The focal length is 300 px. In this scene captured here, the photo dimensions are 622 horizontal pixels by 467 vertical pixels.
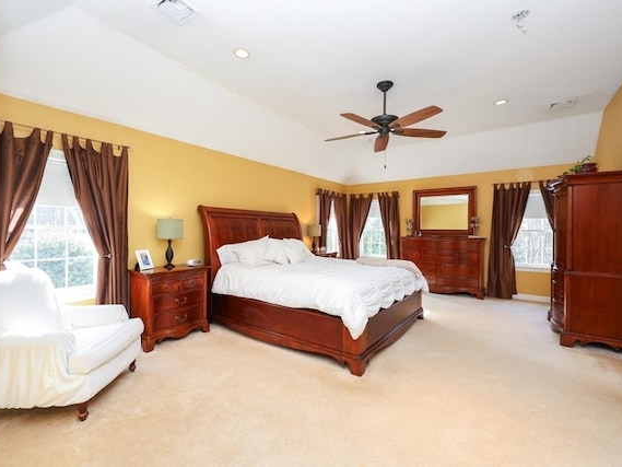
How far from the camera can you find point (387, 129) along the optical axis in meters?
3.48

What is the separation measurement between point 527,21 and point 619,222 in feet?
7.78

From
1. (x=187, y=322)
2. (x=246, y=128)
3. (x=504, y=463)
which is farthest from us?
(x=246, y=128)

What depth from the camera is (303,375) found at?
279cm

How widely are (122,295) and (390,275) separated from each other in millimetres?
3168

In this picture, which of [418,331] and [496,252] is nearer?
[418,331]

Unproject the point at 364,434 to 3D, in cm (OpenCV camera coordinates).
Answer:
(35, 134, 200)

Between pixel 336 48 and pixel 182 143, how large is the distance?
2.43 meters

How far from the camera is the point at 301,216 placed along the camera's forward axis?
20.9 feet

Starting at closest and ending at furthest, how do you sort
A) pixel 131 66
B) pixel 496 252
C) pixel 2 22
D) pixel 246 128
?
1. pixel 2 22
2. pixel 131 66
3. pixel 246 128
4. pixel 496 252

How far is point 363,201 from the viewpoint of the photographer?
25.0 feet

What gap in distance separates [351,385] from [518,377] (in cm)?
157

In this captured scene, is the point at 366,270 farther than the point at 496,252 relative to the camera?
No

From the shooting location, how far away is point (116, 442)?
6.10 ft

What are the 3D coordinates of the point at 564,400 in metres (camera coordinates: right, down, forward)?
(2.01, 1.33, 2.45)

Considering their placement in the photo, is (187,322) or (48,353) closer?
(48,353)

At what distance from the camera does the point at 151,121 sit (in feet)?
11.9

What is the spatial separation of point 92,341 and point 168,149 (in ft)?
8.61

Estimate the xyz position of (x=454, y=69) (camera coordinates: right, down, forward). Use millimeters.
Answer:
(1584, -1823, 3373)

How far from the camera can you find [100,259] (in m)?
3.20

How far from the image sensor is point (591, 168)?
3.72 meters

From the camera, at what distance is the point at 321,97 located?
4.05 metres

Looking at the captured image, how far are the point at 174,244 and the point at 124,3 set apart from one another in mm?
2674
